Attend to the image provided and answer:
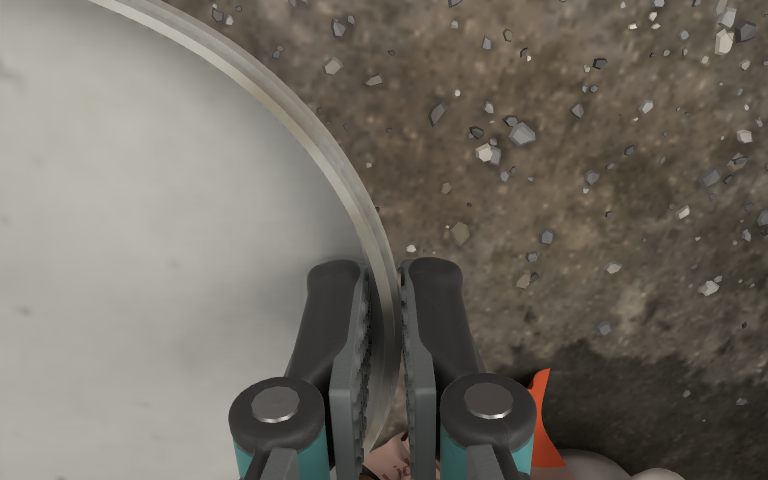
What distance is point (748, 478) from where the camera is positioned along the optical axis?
537 millimetres

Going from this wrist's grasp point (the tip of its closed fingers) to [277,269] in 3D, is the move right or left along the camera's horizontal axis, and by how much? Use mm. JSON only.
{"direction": "left", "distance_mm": 25}

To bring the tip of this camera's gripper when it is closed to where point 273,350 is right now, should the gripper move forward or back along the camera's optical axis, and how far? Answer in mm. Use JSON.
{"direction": "forward", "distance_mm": 21}

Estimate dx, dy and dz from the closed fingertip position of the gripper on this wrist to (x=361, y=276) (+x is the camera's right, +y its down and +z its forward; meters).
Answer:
(-0.005, -0.014, 0.001)

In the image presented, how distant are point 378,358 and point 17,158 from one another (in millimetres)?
89

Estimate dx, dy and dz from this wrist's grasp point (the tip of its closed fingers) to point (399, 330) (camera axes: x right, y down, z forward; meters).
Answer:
(0.003, -0.002, 0.001)

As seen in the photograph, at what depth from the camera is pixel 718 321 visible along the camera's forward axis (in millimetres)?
451

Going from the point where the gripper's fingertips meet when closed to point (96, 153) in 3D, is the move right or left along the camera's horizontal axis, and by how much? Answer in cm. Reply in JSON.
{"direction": "left", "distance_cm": 6.1}

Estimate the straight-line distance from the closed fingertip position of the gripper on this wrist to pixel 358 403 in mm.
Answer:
24

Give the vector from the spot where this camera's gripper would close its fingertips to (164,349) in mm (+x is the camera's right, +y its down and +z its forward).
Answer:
(-55, 6, 22)

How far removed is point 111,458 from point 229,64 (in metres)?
0.123

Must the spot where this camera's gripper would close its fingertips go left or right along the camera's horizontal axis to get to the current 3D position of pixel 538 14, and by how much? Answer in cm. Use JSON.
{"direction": "right", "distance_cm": 8.1}

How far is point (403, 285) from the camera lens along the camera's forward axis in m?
0.141

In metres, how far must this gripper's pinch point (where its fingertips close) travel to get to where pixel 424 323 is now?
0.019

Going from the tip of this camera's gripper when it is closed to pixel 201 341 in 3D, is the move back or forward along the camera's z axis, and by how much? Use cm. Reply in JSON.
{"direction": "forward", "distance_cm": 2.1}

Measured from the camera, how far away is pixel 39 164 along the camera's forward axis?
0.135 metres

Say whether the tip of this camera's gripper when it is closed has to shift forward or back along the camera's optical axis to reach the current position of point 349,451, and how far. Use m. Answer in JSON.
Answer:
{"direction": "back", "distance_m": 0.025}

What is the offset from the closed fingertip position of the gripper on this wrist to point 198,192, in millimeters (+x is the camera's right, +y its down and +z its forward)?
(-40, -32, 2)

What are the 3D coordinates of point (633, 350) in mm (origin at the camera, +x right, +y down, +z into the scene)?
(177, 78, 452)
